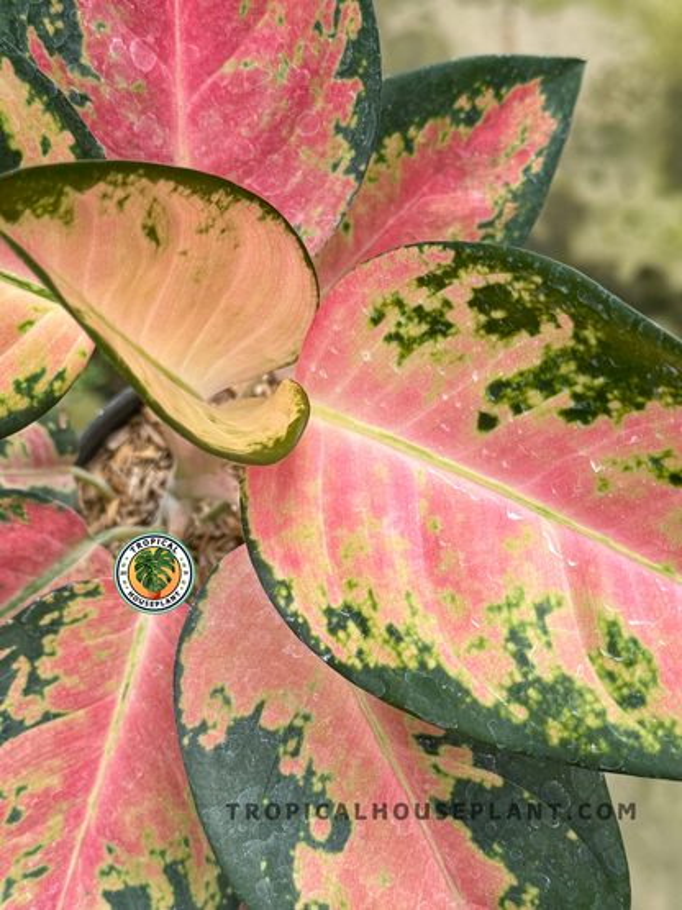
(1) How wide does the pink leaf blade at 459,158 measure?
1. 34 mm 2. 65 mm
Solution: 2
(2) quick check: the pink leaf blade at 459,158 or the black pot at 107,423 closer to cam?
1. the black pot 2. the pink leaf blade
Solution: 2
